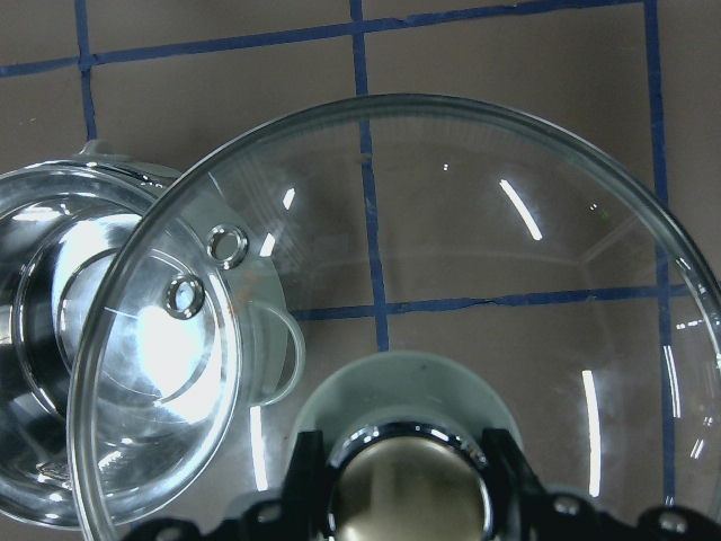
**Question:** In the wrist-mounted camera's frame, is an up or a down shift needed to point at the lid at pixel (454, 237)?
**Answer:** Move up in the image.

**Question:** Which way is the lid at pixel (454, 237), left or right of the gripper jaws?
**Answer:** Right, I think.

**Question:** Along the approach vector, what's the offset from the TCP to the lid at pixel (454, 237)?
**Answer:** 0.286 m forward.

